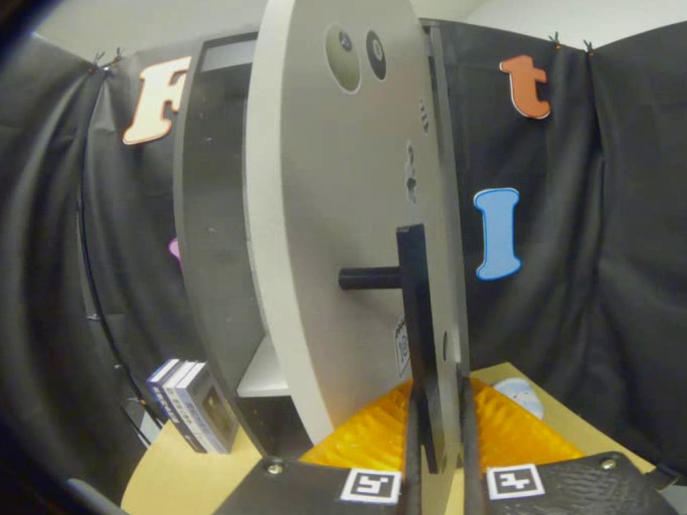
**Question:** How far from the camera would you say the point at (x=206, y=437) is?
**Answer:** 61.8 cm

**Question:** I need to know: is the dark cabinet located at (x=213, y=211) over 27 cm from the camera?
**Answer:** Yes

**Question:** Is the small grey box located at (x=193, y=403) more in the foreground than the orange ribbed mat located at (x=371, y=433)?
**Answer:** No

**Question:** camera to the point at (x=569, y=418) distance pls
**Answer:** 54.0 cm

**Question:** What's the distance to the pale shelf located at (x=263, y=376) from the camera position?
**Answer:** 52.0 cm

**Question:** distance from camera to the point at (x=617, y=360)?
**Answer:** 82.1 cm

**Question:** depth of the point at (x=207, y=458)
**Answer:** 61.9 cm

